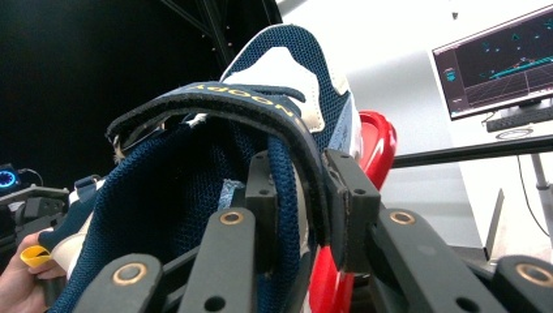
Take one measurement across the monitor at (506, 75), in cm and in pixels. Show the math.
True size ≈ 36.2 cm
Opposite edges: (490, 29), (517, 106)
Size in the image = sqrt((517 - 490)^2 + (106 - 29)^2) = 82 px
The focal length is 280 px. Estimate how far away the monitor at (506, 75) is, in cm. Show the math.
Distance = focal length * true size / size in the image = 280 * 36.2 / 82 = 123.6 cm
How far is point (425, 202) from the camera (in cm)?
161.0
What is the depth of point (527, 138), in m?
0.784
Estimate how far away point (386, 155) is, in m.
0.263
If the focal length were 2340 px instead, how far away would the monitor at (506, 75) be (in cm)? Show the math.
Distance = focal length * true size / size in the image = 2340 * 36.2 / 82 = 1033.0 cm
